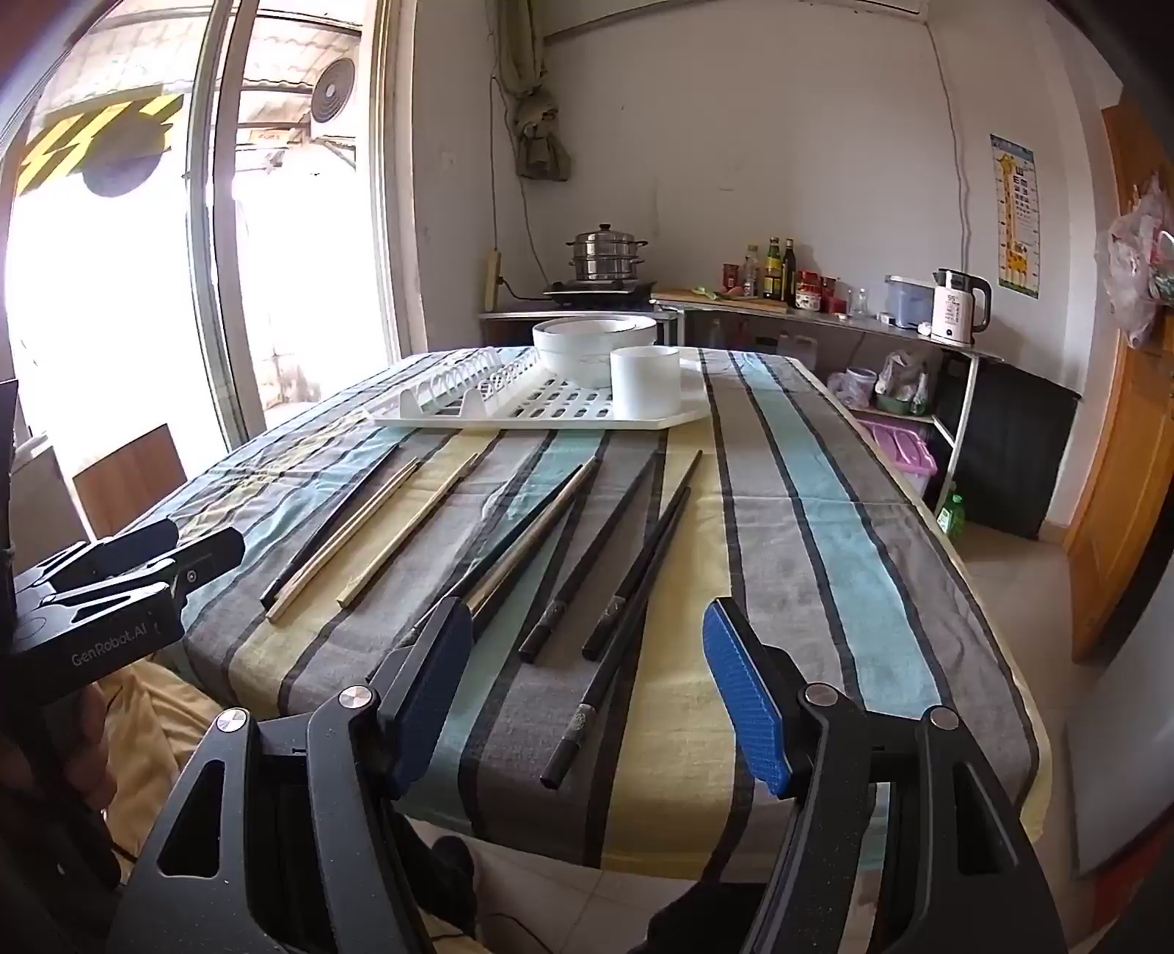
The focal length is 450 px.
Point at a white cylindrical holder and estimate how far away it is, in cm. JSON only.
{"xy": [646, 372], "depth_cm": 39.4}
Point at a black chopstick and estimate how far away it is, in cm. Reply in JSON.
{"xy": [629, 624], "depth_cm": 20.6}
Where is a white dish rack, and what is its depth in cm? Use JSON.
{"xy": [544, 398], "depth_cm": 50.5}
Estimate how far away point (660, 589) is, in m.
0.230
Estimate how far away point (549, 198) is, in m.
1.661
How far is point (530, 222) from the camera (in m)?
1.735
